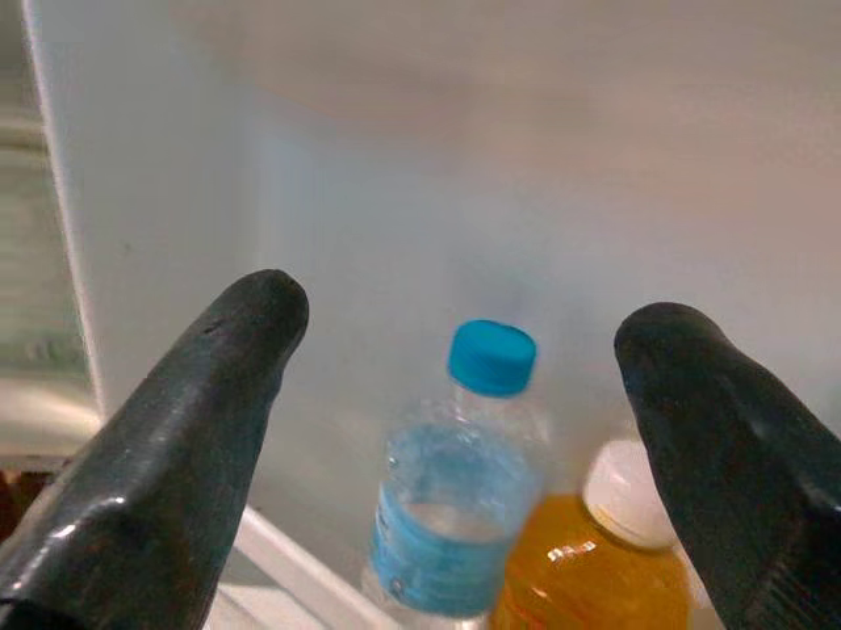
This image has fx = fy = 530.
To bring the blue cap at (492, 353) to the white cap at (623, 502), should the robot move it toward the left or the right side of the image?
(1) left
(2) right
Answer:
2
From what you can see, is the blue cap at (492, 353) too wide to fit between fingers opened to 1.1 centimeters?
(1) No
(2) Yes
Answer:
2
how far and which way, in camera directions (left/right, up/down, forward/back), is the blue cap at (492, 353) from the bottle at (463, 486)?
(1) 1 centimeter right, 4 centimeters down, 1 centimeter back
(2) 1 centimeter right, 4 centimeters up, 1 centimeter back
Answer:
2
Which vertical direction in the image is the blue cap at (492, 353) from the white cap at (623, 502)? Pick up or down.
(1) down
(2) up
Answer:
2
